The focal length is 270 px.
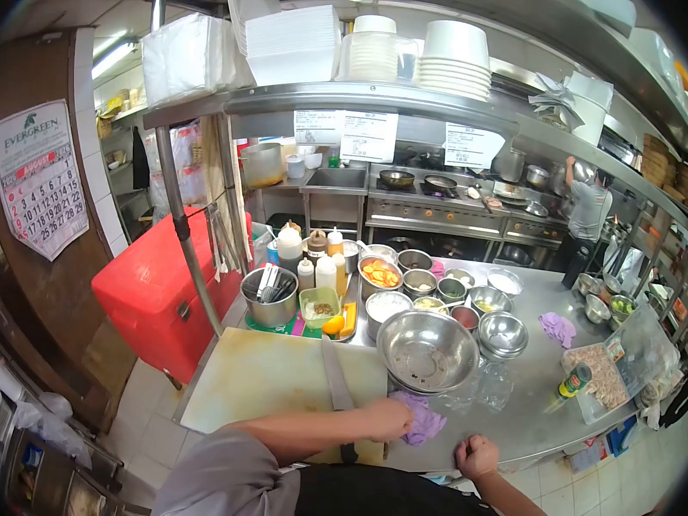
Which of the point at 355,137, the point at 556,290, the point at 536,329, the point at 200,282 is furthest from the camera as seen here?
the point at 556,290

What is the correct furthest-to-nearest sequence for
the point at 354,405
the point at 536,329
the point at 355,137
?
the point at 536,329
the point at 354,405
the point at 355,137

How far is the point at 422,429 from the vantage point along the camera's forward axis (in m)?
0.489

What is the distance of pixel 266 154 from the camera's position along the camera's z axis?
1726 mm

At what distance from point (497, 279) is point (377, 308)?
0.502 metres

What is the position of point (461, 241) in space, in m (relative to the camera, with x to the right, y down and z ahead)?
(1.066, -0.157, 2.227)

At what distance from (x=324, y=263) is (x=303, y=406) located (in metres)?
0.422

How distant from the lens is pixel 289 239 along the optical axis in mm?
800

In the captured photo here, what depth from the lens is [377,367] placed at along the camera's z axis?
64.9 centimetres

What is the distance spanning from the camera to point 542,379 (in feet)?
1.958

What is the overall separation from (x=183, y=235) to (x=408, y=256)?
0.784 metres

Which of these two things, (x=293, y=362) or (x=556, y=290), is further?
(x=556, y=290)

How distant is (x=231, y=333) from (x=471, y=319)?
0.749 m

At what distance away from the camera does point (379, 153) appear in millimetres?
368

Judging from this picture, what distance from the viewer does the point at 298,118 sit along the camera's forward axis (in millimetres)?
353

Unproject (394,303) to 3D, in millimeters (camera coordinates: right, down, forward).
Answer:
(159, 140, 805)

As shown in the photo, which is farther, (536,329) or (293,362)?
(536,329)

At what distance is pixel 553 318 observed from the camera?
0.783 m

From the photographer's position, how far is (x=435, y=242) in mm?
2383

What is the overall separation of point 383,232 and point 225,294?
5.082ft

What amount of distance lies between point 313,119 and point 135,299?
0.767m

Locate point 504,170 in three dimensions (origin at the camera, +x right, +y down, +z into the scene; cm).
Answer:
(147.5, -80.4, 200.0)

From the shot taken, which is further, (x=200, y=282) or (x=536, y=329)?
(x=536, y=329)
